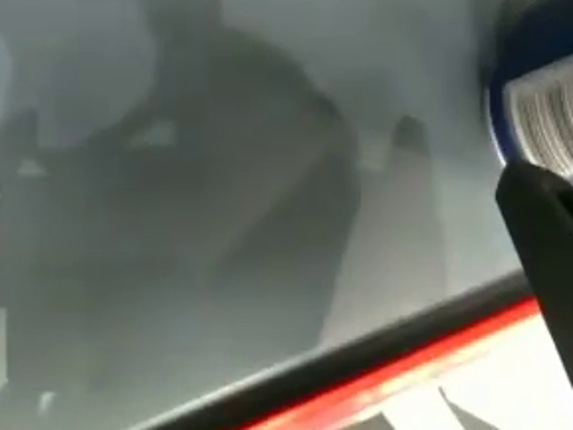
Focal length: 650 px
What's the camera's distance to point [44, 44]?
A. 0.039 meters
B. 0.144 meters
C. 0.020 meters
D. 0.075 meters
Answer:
B
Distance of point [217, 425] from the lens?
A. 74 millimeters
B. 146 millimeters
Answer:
B
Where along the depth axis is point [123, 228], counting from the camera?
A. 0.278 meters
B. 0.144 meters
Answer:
B
